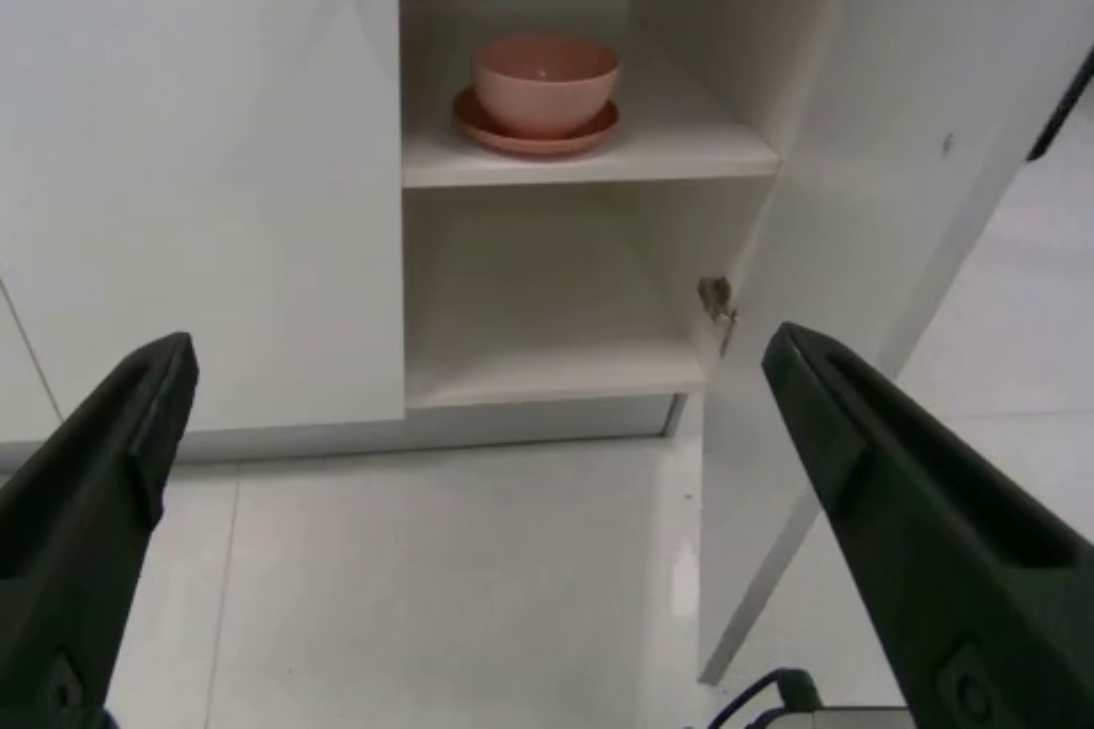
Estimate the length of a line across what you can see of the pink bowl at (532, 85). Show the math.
Physical size ≈ 12.7 cm
Endpoints: (475, 85), (613, 85)
Size in the image = 613 - 475 = 138 px
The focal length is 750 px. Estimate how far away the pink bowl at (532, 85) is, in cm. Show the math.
Depth = focal length × physical size / size in the image = 750 × 12.7 / 138 = 69.0 cm
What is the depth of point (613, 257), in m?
1.058
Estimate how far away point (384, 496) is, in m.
0.915
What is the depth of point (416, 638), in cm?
79.0
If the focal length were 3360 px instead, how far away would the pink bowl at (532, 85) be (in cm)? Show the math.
Depth = focal length × physical size / size in the image = 3360 × 12.7 / 138 = 309.2 cm
